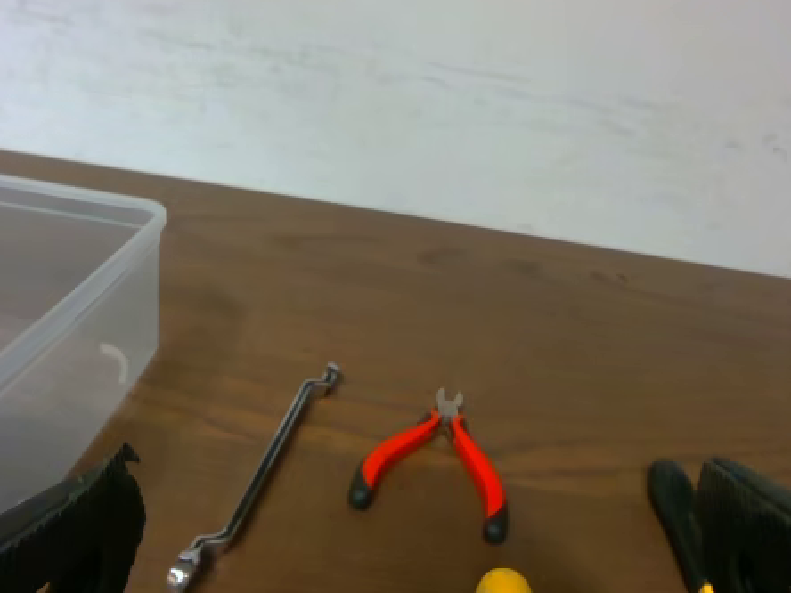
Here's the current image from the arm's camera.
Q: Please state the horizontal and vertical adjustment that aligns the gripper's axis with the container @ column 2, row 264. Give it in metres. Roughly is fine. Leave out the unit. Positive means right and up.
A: (-0.25, -0.06)
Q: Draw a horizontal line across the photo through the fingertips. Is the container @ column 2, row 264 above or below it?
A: above
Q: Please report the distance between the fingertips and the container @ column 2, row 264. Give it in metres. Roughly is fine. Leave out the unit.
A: 0.36
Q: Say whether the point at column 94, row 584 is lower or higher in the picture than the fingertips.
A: lower
